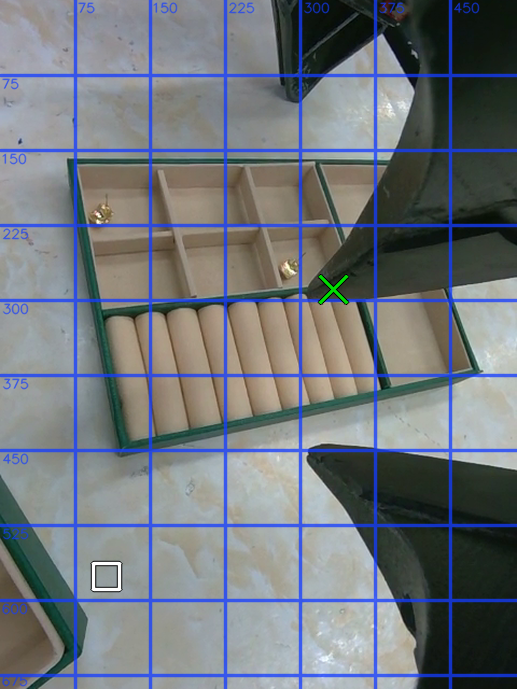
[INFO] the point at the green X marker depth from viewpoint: 12.7 cm
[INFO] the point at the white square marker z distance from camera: 20.6 cm
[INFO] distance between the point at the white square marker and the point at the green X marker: 17.1 cm
